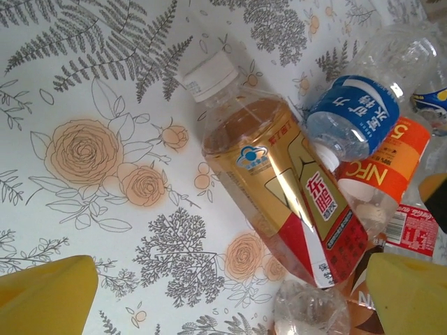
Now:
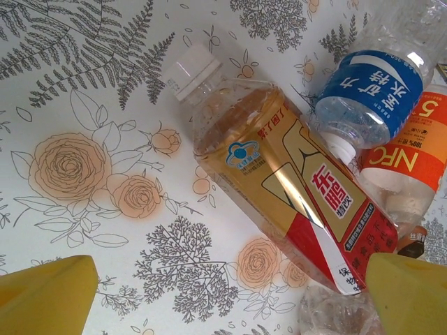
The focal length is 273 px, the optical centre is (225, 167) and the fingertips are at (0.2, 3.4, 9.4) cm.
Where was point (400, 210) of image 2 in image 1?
[368, 218]
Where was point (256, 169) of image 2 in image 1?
[262, 172]
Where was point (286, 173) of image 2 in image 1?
[287, 177]
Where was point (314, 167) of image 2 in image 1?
[310, 174]
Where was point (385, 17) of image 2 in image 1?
[374, 50]
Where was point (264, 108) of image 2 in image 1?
[275, 119]
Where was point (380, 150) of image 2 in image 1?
[356, 164]
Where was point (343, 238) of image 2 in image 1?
[326, 238]
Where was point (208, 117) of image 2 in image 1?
[223, 120]
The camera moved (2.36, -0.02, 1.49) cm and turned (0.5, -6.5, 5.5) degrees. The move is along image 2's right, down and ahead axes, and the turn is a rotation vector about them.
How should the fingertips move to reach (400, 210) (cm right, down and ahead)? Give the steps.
In image 1: (368, 218)
Lens distortion: small
Without the rotation = (368, 218) rotated by (-0.5, 6.5, -5.5) degrees = (415, 208)
Disparity in x = 415 − 400 = 15 px
Pixels from centre = 415 − 225 = 190 px
Depth = (focal length × move right − pixels from centre × move ahead) / disparity = (273 × 2.36 − 190 × 1.49) / 15 = (644.28 − 283.1) / 15 = 361.18 / 15 = 24.1 cm
Right of the camera ≈ 15.6 cm
Down from the camera ≈ 3.8 cm
From the fingertips = (right, down, depth) − fingertips = (15.6, 3.8, 24.1) − (0.2, 3.4, 9.4) = (15.4, 0.4, 14.7) cm
Between the fingers? no
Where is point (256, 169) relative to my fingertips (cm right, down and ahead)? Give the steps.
In image 1: (262, 172)
Lens distortion: small
Without the rotation = (262, 172) rotated by (-0.5, 6.5, -5.5) degrees = (295, 169)
Disparity in x = 295 − 256 = 39 px
Pixels from centre = 295 − 225 = 70 px
Depth = (focal length × move right − pixels from centre × move ahead) / disparity = (273 × 2.36 − 70 × 1.49) / 39 = (644.28 − 104.3) / 39 = 539.98 / 39 = 13.8 cm
Right of the camera = (x − centre x) × depth / focal length = (256 − 225) × 13.8 / 273 = 1.6 cm
Down from the camera = (y − centre y) × depth / focal length = (169 − 167) × 13.8 / 273 = 0.1 cm
From the fingertips = (right, down, depth) − fingertips = (1.6, 0.1, 13.8) − (0.2, 3.4, 9.4) = (1.4, -3.3, 4.4) cm
Between the fingers? no
